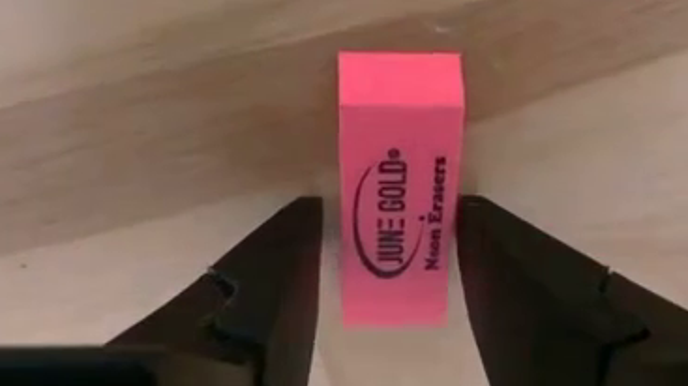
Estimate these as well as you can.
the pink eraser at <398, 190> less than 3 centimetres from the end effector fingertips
yes
